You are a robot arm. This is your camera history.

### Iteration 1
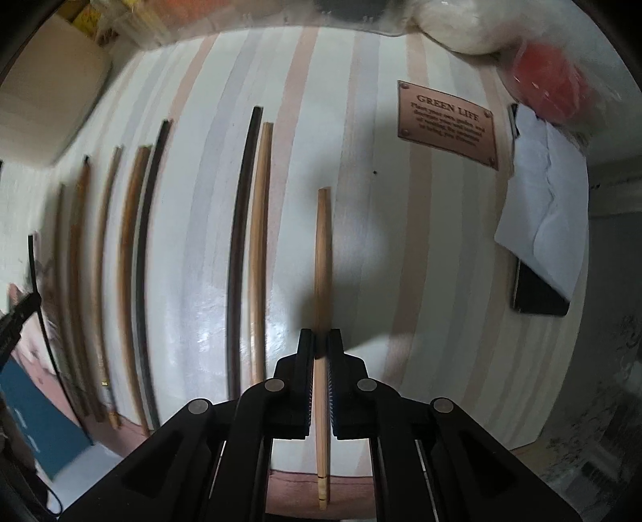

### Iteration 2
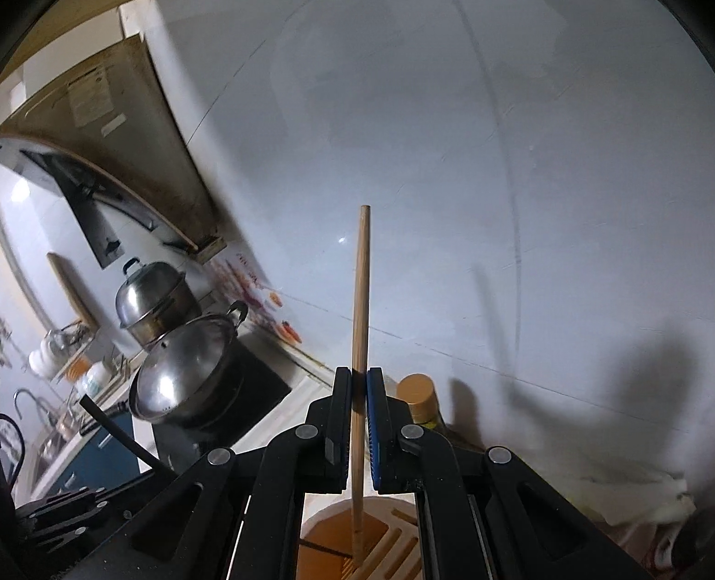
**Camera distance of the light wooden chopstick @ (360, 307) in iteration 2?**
Roughly 4.6 inches

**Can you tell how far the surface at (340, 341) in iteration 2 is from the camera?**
Roughly 15.6 inches

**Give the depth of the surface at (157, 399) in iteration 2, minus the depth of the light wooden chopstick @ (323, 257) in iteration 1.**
14.0 inches

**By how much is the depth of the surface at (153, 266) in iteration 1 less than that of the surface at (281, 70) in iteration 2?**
1.5 inches

